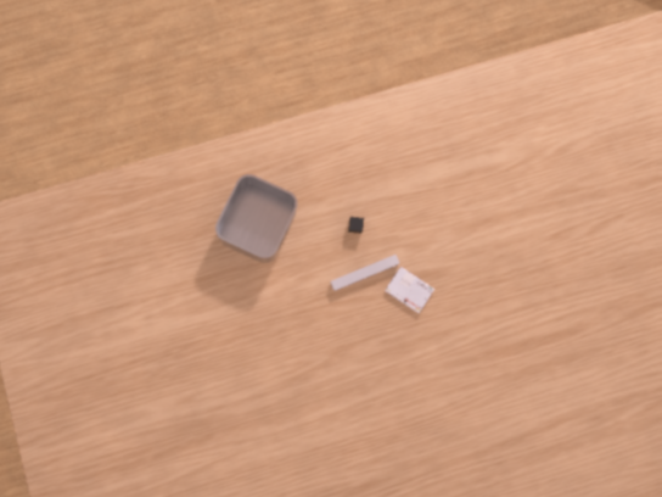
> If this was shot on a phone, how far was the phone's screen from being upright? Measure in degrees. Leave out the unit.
79
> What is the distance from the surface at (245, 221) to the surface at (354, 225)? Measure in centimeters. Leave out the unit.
15.7
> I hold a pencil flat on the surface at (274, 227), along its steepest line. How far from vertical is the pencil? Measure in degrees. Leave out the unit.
90
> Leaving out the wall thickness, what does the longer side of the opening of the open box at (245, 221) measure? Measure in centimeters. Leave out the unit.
9.4
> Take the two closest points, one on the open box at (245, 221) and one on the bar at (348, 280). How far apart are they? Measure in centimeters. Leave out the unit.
8.5
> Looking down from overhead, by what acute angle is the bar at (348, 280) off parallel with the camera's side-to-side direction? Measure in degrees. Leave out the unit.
23
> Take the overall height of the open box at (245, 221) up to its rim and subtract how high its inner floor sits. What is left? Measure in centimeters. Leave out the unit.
4.8
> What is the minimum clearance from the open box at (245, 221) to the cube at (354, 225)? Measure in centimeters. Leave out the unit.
7.7
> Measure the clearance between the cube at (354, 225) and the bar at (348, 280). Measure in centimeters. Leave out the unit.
4.7
